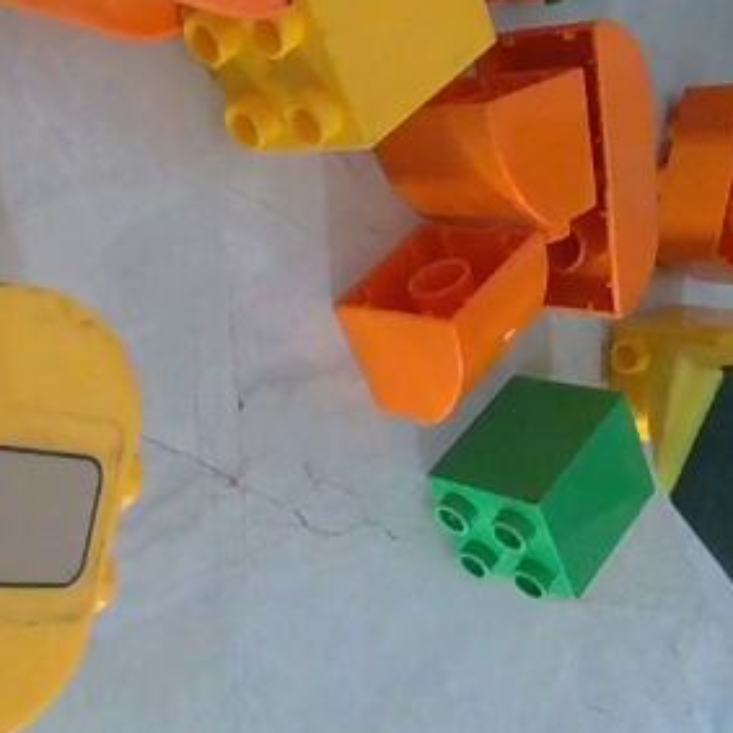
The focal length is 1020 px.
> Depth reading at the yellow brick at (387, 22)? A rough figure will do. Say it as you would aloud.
sixteen centimetres
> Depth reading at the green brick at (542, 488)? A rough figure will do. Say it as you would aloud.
twenty-two centimetres
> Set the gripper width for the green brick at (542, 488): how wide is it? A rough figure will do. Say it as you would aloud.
four centimetres
